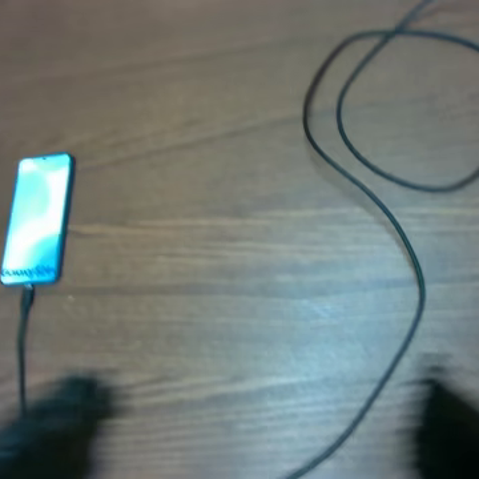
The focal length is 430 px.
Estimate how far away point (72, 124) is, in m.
0.542
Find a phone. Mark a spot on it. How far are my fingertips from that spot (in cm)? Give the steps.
Where the fingertips would meet: pixel (262, 396), depth ≈ 9.5 cm
Phone: pixel (32, 264), depth ≈ 48.6 cm
Ahead = object depth − fingertip depth = 48.6 − 9.5 = 39.1 cm
Right of the fingertips ≈ -26.1 cm
Down from the fingertips ≈ -0.5 cm
Distance = √(ahead² + right² + down²) = √(39.1² + (-26.1)² + (-0.5)²) = 47.0 cm
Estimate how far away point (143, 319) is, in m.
0.448
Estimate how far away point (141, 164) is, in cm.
50.2
